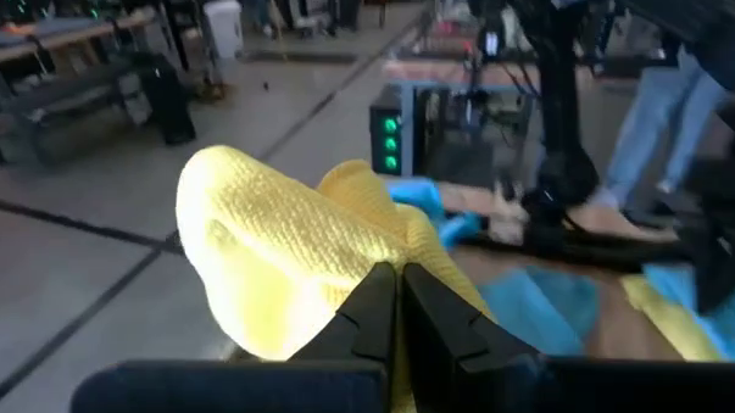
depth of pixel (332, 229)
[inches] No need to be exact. Roughly 4 in.
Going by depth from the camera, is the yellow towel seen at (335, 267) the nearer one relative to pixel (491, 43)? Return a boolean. true
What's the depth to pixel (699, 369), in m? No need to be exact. Around 0.04 m.
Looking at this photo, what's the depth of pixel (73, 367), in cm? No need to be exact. 153 cm from the camera.
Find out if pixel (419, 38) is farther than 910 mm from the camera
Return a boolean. true
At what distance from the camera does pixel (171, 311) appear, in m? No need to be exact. Maybe 1.74 m.
